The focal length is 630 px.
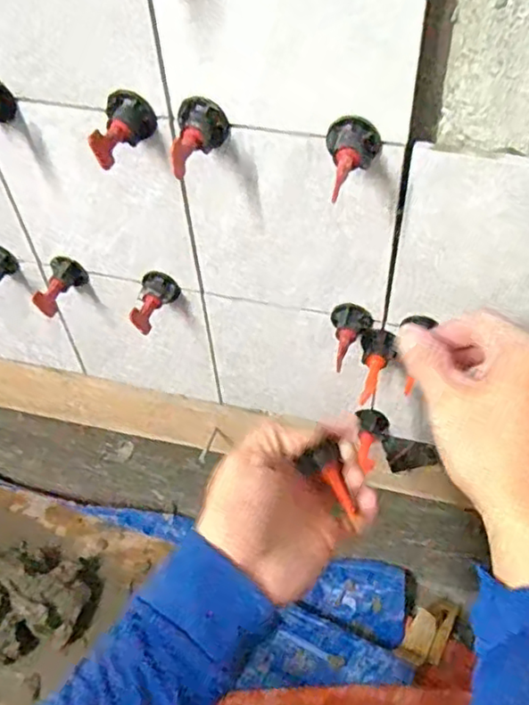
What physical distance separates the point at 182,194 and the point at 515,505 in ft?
0.995

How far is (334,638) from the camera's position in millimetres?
814

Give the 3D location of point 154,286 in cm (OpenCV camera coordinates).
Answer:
(-8.9, -5.3, 52.3)

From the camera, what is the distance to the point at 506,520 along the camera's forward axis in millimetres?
299

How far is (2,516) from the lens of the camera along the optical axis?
0.981 meters

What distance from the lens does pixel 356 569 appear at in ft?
2.848

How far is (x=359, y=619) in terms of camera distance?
2.782 ft

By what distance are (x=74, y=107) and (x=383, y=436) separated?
0.376 meters

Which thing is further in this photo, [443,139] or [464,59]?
[443,139]

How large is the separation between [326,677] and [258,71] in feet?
2.422

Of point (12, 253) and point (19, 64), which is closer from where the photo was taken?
point (19, 64)

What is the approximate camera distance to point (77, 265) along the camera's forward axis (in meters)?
0.544

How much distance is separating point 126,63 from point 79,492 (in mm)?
693

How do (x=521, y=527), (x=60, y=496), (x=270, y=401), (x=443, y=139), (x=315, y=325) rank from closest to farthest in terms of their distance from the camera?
1. (x=521, y=527)
2. (x=443, y=139)
3. (x=315, y=325)
4. (x=270, y=401)
5. (x=60, y=496)

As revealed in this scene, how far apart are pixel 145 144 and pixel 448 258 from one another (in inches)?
8.61

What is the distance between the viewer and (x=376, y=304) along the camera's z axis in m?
0.482

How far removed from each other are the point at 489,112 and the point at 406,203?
7.0 cm

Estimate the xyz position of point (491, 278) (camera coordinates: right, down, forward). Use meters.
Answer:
(0.160, -0.051, 0.438)

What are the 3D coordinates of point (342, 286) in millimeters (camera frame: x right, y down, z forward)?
(60, -49, 481)

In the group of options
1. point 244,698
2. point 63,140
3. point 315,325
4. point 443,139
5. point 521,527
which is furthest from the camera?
point 244,698

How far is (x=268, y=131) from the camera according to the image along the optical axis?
399 millimetres

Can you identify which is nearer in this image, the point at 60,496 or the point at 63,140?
the point at 63,140

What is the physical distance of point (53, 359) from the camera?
675 mm
